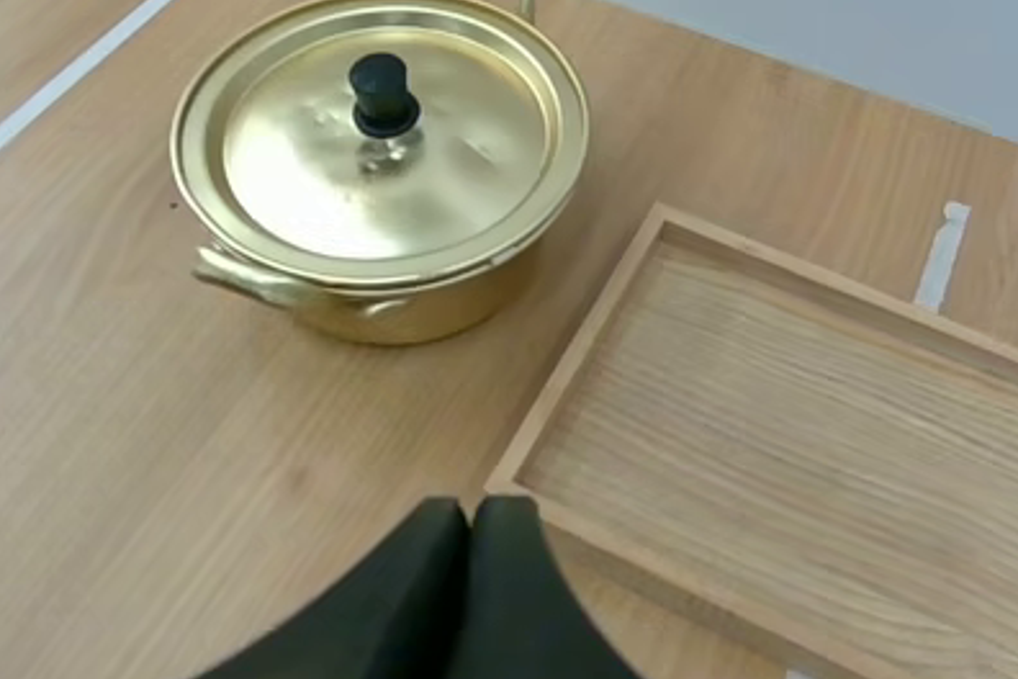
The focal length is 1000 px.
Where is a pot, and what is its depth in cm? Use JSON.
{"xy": [379, 155], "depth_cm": 39.8}
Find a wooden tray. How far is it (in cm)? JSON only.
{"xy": [937, 518], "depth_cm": 38.7}
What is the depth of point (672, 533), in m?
0.378
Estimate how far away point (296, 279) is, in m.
0.342
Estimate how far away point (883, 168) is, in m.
0.506
